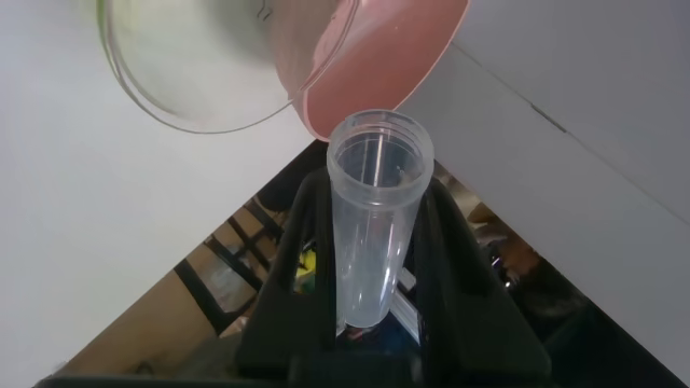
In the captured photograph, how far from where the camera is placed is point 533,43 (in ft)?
1.05

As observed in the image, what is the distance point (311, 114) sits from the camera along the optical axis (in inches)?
9.73

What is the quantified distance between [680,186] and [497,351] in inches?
14.22

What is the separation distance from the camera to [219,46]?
218 mm

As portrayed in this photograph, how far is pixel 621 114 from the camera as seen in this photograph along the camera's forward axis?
298 millimetres

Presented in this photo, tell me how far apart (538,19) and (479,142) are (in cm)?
25.3

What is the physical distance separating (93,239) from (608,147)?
0.46m

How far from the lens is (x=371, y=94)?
28.9cm

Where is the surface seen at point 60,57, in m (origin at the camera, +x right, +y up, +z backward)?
(-0.132, 0.066, -0.162)

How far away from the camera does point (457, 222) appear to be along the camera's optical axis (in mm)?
99

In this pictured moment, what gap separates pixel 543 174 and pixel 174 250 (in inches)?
18.13

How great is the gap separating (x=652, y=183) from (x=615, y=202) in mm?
66

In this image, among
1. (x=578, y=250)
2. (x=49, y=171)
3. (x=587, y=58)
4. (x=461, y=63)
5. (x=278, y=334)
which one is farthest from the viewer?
(x=578, y=250)

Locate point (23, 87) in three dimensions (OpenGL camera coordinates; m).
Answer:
(-0.149, 0.051, -0.161)

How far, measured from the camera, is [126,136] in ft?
0.72

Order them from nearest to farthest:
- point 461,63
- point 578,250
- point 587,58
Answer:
1. point 587,58
2. point 461,63
3. point 578,250

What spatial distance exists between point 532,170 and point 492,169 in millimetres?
93

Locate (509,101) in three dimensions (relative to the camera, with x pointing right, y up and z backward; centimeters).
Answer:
(19.6, 11.3, -40.9)

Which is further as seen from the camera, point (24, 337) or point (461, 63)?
point (461, 63)

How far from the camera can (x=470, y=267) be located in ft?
0.28

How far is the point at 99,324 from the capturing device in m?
0.37

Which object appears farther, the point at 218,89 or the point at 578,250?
the point at 578,250

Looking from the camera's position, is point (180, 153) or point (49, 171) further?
point (180, 153)
